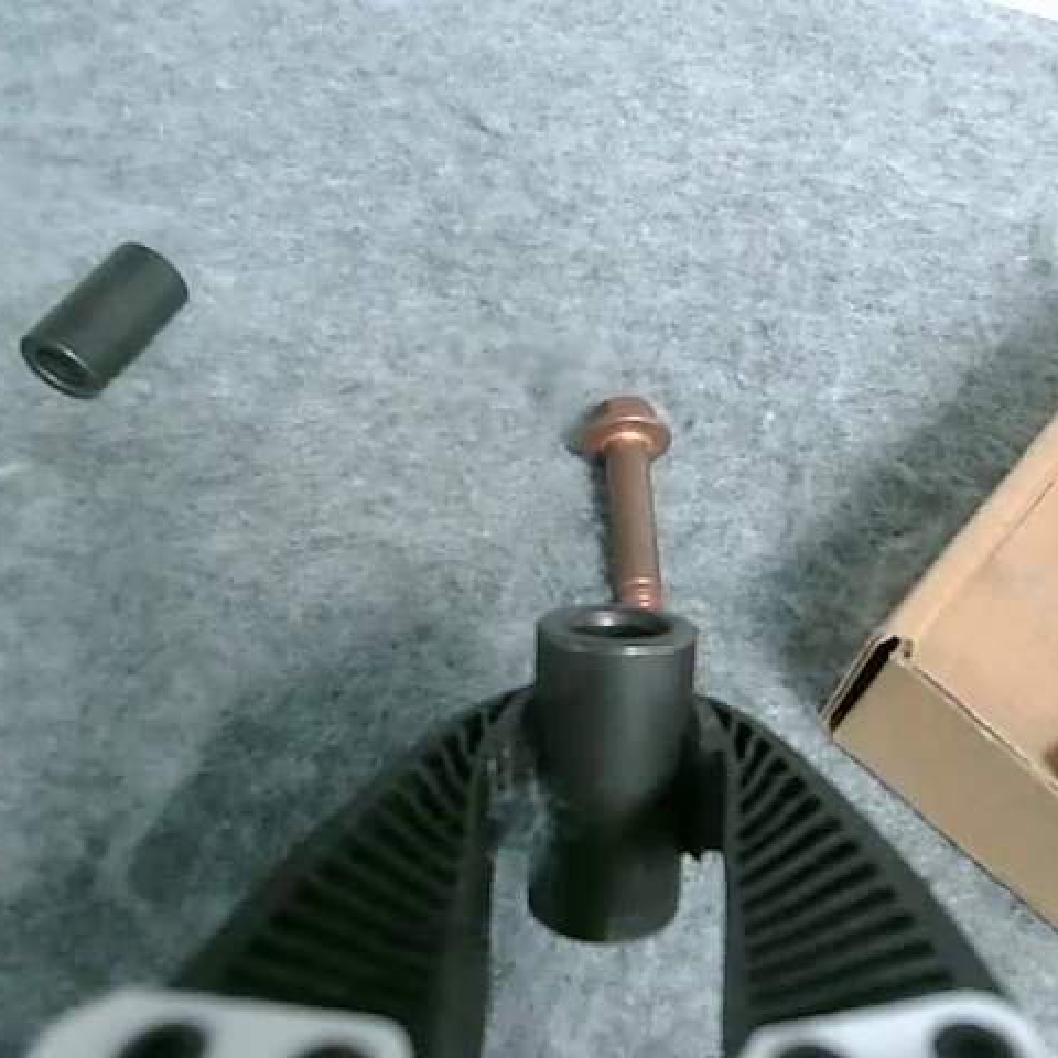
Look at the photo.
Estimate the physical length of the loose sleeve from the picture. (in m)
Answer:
0.04 m
